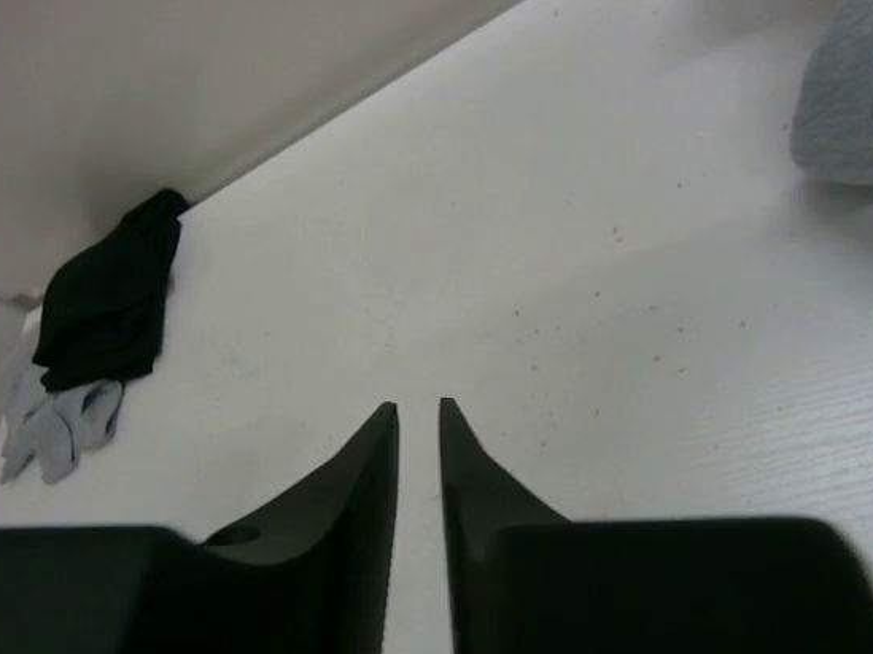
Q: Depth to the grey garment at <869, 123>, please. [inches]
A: Around 9.6 inches.
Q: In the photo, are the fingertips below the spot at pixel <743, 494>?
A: No.
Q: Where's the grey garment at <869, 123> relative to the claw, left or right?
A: Right.
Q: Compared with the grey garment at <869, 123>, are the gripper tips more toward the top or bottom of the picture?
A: Bottom.
